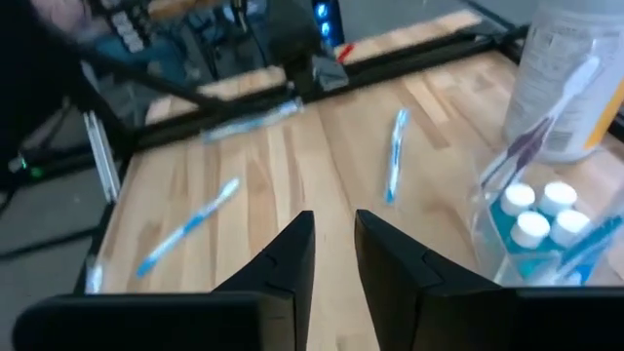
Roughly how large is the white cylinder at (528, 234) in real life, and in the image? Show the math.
Actual size ≈ 2.9 cm
Edges: (523, 247), (538, 214)
Apparent size = sqrt((538 - 523)^2 + (247 - 214)^2) = 36 px
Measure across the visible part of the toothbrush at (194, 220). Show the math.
Actual size ≈ 18.9 cm
Edges: (136, 273), (239, 180)
Apparent size = sqrt((239 - 136)^2 + (273 - 180)^2) = 139 px
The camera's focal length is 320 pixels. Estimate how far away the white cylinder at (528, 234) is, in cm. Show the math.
Distance from the camera = focal length * actual size / apparent size = 320 * 2.9 / 36 = 25.8 cm
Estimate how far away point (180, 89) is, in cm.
54.5
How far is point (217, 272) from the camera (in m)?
0.40
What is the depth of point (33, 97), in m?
2.55
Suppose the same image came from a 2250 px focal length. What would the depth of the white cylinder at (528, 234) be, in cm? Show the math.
Distance from the camera = focal length * actual size / apparent size = 2250 * 2.9 / 36 = 181.2 cm
